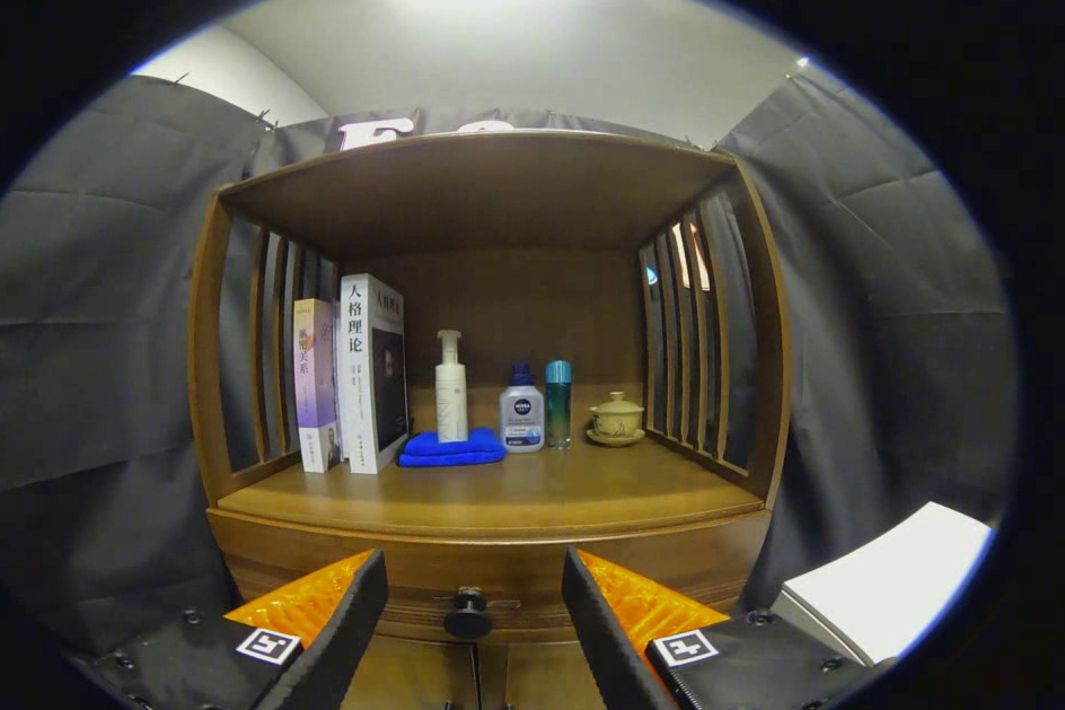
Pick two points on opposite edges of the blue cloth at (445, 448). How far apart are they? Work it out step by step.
Physical size ≈ 12.5 cm
Edge pixels: (402, 452), (501, 444)
Apparent size = √((501 − 402)² + (452 − 444)²) = 99 px
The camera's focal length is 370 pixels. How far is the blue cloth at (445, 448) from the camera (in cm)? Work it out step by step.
Distance from the camera = focal length × physical size / apparent size = 370 × 12.5 / 99 = 46.7 cm
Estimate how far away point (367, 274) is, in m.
0.398
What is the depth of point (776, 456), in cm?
24.6
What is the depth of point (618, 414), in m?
0.498
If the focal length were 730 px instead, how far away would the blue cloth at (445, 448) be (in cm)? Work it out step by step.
Distance from the camera = focal length × physical size / apparent size = 730 × 12.5 / 99 = 92.2 cm
